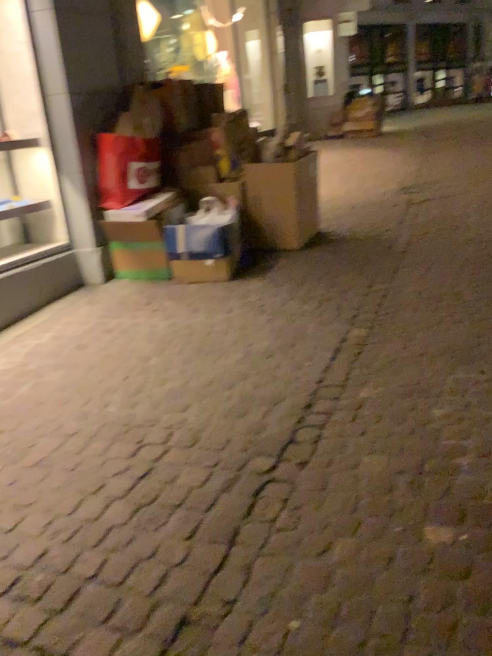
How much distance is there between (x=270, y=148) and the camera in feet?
15.9

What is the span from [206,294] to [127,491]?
6.64ft

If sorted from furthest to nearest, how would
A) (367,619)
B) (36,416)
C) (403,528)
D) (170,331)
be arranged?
1. (170,331)
2. (36,416)
3. (403,528)
4. (367,619)

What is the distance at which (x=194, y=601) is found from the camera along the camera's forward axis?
1733 mm

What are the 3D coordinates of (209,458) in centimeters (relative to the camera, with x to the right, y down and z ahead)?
(-13, 48, 236)

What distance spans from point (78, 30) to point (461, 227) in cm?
294

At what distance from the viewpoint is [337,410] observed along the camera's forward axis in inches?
101

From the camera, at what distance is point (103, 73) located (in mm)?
4709

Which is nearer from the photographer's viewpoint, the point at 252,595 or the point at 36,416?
the point at 252,595

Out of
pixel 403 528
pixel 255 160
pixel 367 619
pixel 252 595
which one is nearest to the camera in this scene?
pixel 367 619

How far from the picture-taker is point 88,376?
3098mm

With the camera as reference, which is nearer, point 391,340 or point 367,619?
point 367,619

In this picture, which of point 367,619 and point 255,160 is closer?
point 367,619

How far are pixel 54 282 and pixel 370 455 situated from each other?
284 cm

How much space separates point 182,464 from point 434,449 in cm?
89

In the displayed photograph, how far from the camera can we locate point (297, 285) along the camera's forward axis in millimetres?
4066

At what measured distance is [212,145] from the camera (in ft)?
15.5

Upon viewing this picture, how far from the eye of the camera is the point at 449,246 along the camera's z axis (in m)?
4.29

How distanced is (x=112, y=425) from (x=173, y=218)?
2073mm

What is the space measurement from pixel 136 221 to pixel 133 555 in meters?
2.77

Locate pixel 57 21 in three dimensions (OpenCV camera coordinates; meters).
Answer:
(-1.18, -1.93, 4.12)

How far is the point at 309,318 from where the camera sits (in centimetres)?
351

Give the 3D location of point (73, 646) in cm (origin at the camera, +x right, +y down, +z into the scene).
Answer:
(-44, 81, 164)
